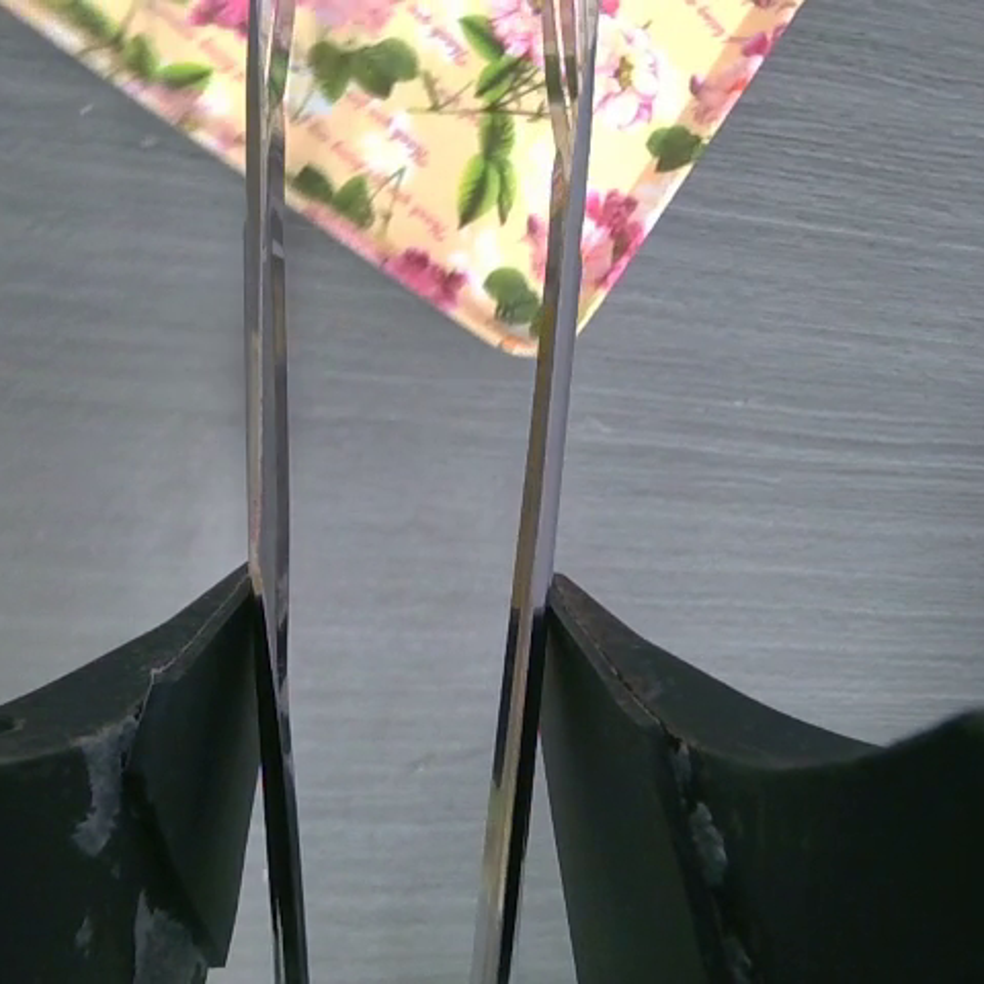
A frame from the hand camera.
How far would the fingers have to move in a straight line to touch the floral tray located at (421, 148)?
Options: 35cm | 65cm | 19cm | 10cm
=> 19cm
